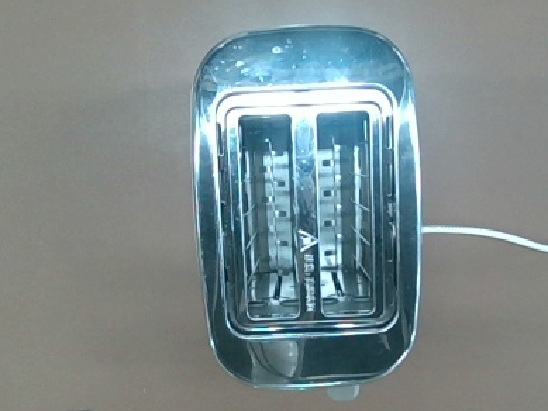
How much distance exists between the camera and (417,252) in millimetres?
374

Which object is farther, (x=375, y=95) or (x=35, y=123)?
(x=35, y=123)

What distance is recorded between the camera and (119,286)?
0.565 meters

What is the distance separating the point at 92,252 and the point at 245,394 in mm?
218

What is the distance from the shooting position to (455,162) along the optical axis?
1.792 feet

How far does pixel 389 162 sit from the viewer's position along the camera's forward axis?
1.218ft

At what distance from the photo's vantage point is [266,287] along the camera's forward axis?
15.41 inches

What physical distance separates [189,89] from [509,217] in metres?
0.348

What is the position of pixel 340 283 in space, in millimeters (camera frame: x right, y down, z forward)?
(52, 61, 422)

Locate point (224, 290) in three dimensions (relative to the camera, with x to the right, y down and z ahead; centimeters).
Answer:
(-3.4, 5.9, 37.7)

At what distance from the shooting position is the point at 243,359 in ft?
1.243

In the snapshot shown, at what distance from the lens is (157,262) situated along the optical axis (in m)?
0.562

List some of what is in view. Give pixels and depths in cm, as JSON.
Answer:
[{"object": "toaster", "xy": [303, 228], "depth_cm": 37.3}]

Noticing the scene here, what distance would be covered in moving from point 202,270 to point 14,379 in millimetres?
327

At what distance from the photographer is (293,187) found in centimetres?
37.4

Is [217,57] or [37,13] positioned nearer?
[217,57]

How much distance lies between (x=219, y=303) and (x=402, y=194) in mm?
146

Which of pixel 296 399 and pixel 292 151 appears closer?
pixel 292 151
